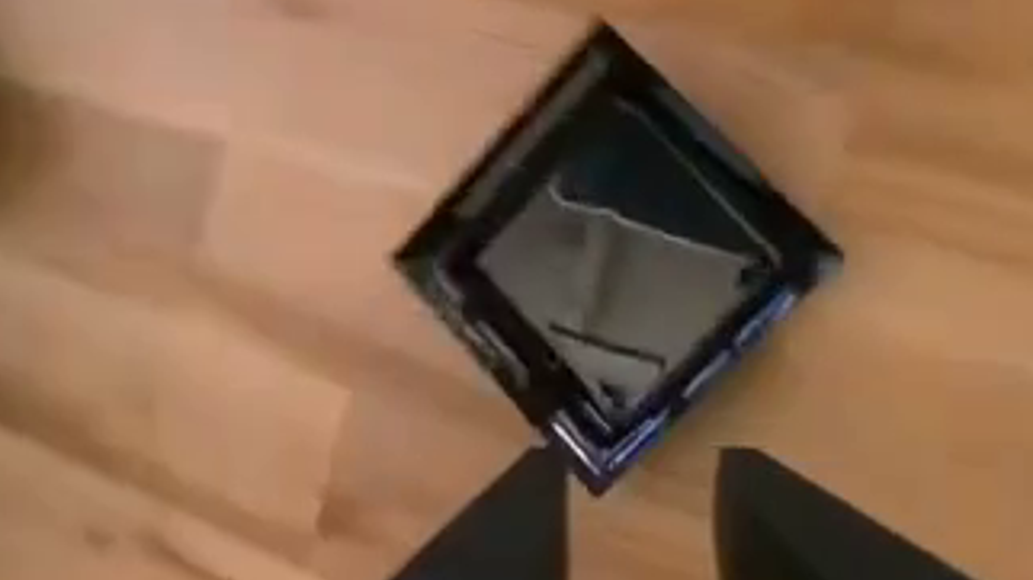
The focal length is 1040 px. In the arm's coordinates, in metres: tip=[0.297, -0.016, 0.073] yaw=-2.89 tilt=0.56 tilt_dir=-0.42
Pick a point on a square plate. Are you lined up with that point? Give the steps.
Square plate: at (617, 293)
Going straight down, the gripper lands at: (828, 399)
Error right in the image ≈ -0.036 m
Error up in the image ≈ 0.020 m
Image right, in the arm's axes = (cos(yaw), sin(yaw)) = (cos(-2.89), sin(-2.89)) = (-0.969, -0.249)
Image up, in the arm's axes = (-sin(yaw), cos(yaw)) = (0.249, -0.969)
Move = error right × image right + error up × image up = -0.036 × (-0.969, -0.249) + 0.020 × (0.249, -0.969) = (0.040, -0.010) m
Goal = tip + move = (0.297, -0.016) + (0.040, -0.010) = (0.337, -0.026) m
Distance to move = √(0.040² + (-0.010)²) = 0.041 m
Lined up (within 0.02 m)? 0.041 ≥ 0.02, so no
